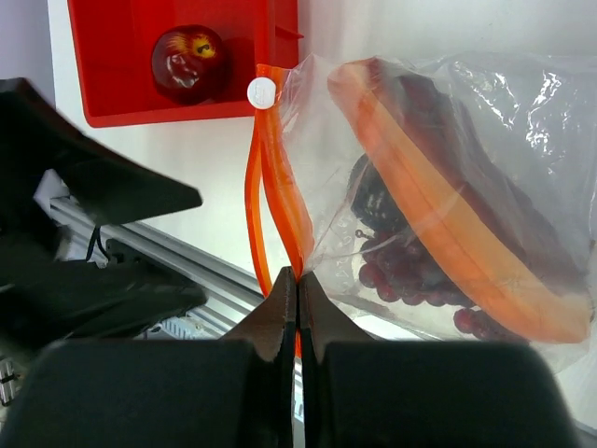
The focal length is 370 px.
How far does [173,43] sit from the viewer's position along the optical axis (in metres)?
0.347

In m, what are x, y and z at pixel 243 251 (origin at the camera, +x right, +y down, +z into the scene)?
(-0.073, 0.029, 0.459)

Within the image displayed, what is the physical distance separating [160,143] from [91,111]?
0.297ft

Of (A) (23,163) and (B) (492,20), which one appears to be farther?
(B) (492,20)

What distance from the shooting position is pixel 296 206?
13.3cm

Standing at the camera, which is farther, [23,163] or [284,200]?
[23,163]

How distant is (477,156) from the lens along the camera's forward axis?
26.0 centimetres

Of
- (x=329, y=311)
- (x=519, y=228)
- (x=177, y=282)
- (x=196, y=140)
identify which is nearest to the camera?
(x=329, y=311)

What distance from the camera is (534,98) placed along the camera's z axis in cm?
25.2

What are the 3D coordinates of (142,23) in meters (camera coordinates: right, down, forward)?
(-0.205, -0.261, 0.462)

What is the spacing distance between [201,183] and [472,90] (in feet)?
1.092

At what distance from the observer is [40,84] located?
0.629m

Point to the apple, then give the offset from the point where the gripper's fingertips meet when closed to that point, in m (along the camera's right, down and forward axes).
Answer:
[189,61], offset (-0.107, -0.181, 0.203)

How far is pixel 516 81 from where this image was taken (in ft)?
0.847

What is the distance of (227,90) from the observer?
1.335ft

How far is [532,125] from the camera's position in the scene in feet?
0.817

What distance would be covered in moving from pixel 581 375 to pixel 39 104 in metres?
0.416

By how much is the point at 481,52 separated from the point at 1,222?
12.98 inches

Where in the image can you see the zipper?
[264, 168]
